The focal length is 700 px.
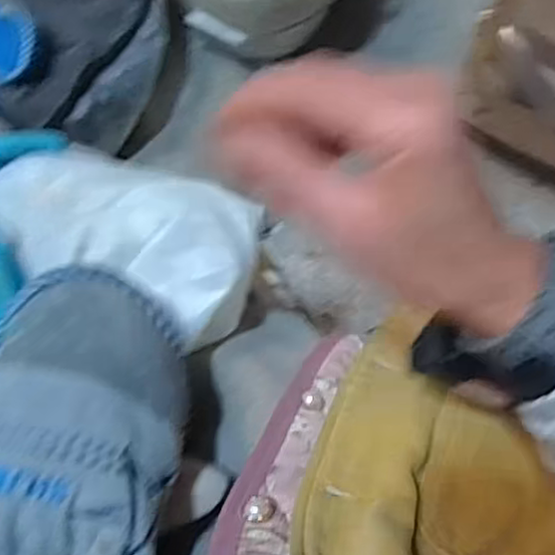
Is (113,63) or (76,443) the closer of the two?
(76,443)

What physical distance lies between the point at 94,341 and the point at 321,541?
144 mm

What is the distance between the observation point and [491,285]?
9.89 inches

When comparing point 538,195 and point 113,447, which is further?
point 538,195

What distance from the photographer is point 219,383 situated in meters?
0.434

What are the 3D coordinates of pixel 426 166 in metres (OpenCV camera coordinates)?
(0.049, -0.035, 0.231)

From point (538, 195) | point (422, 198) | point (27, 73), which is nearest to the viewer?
point (422, 198)

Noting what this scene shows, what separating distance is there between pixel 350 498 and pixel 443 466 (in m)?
0.059

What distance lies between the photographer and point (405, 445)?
1.211ft

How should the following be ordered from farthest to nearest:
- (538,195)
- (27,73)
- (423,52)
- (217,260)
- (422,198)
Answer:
(423,52)
(538,195)
(27,73)
(217,260)
(422,198)

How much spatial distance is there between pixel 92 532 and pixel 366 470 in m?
0.138

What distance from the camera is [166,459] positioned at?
1.119 feet

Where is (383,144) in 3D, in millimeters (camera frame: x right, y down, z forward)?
(34, -41, 228)

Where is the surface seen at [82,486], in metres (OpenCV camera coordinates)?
(-0.088, 0.096, 0.315)

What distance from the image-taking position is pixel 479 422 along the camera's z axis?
0.383m

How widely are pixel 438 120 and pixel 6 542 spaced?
0.251 metres

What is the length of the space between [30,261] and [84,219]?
41 mm

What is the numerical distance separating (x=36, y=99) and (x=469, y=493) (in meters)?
0.699

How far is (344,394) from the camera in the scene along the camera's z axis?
404 mm

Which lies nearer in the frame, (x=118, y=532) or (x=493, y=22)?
(x=118, y=532)

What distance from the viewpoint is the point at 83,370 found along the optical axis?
329 mm

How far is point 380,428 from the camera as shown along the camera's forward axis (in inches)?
14.91

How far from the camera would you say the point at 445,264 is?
250mm
